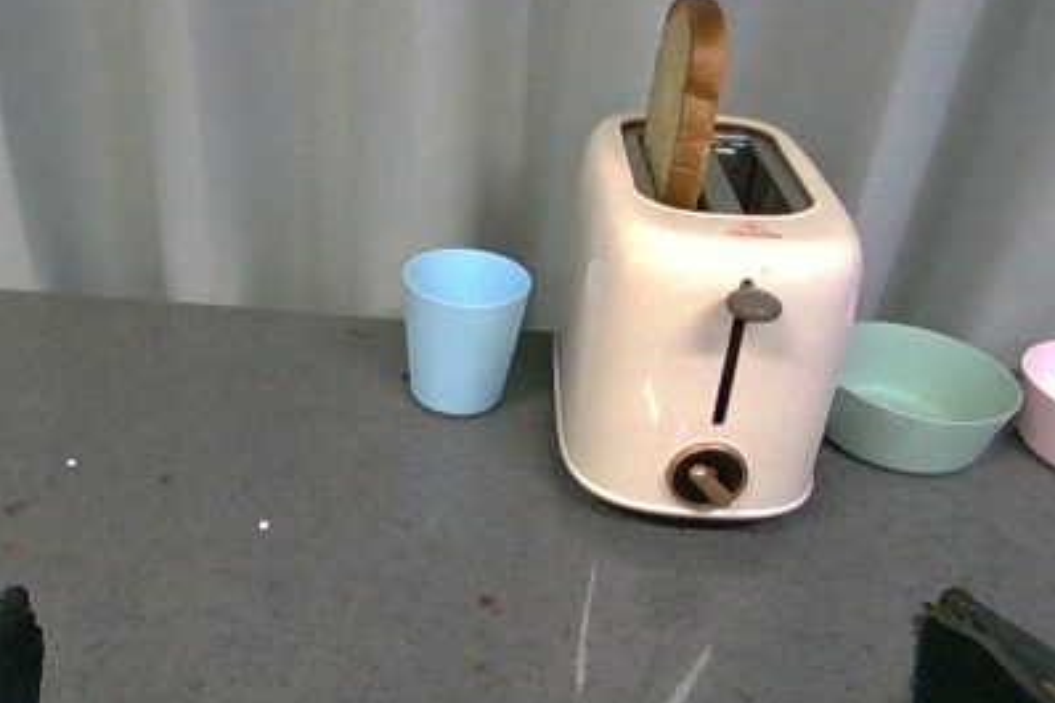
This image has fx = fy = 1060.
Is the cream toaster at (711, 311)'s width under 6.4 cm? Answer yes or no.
No.
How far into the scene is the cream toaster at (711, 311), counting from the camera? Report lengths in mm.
488
